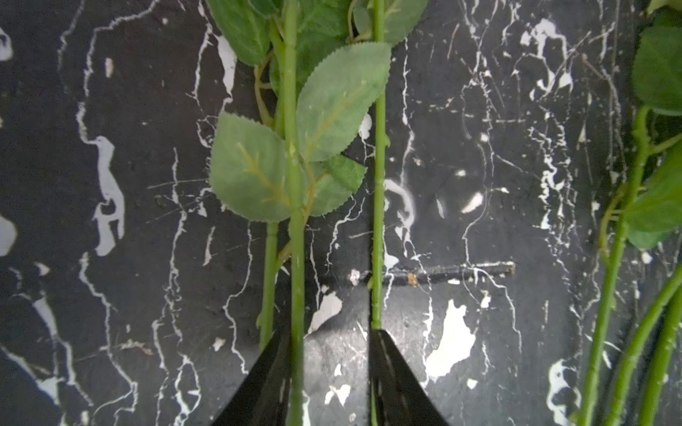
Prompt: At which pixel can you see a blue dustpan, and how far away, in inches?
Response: I can't answer that: there isn't a blue dustpan in the photo.

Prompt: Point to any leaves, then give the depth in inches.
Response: (250, 173), 3.6 inches

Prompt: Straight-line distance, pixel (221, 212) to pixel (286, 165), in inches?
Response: About 1.8 inches apart.

